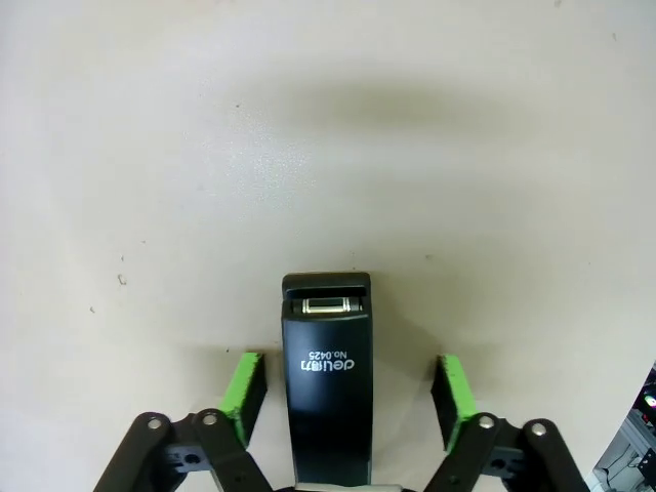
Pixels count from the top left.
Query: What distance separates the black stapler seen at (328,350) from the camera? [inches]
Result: Around 4.3 in.
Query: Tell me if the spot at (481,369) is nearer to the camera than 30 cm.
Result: Yes
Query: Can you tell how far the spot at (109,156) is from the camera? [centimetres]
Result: Depth: 12.4 cm.
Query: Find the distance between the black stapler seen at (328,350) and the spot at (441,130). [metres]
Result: Just about 0.085 m.
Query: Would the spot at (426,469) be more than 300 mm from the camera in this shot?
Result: No
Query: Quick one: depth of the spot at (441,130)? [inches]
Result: I'd say 4.9 in.
